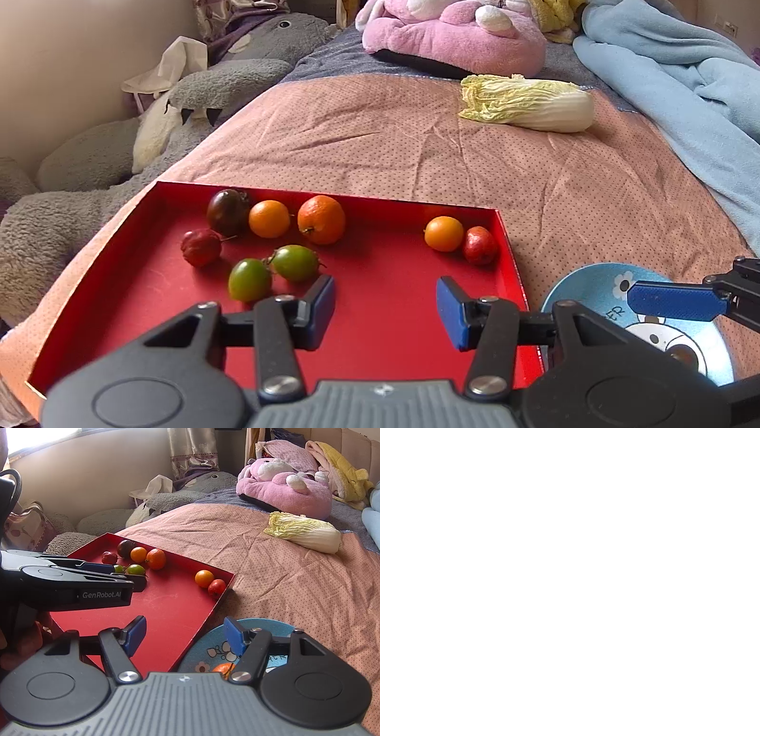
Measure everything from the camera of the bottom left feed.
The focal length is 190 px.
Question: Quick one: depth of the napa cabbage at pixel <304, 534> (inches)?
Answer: 15.4 in

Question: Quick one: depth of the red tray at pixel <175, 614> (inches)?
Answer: 11.4 in

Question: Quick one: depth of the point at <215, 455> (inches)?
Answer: 51.0 in

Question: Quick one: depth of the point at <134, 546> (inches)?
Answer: 15.8 in

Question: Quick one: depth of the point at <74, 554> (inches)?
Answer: 14.6 in

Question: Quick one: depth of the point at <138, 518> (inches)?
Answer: 39.1 in

